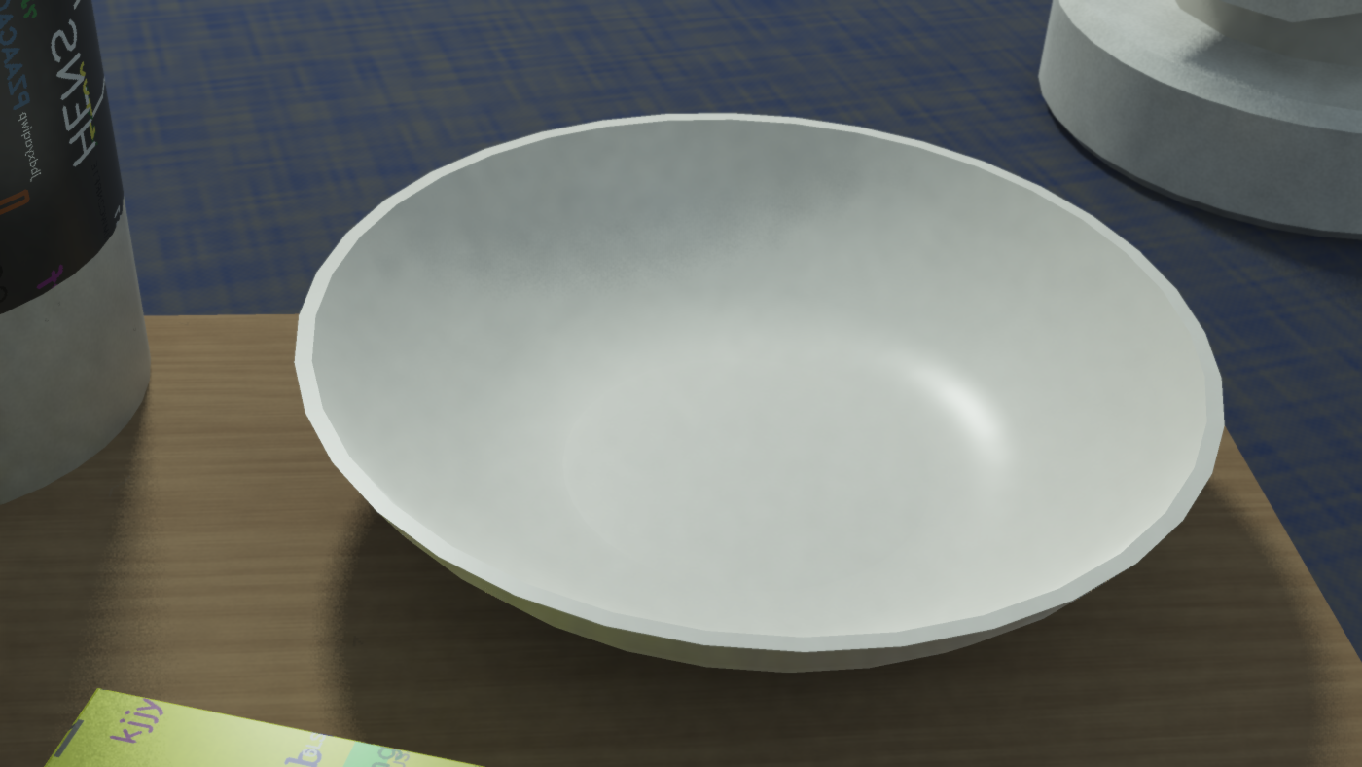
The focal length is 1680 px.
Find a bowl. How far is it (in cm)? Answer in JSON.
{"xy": [759, 388], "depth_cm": 35.1}
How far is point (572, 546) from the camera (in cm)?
30.9
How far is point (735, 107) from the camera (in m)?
0.464
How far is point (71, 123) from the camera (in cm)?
29.8
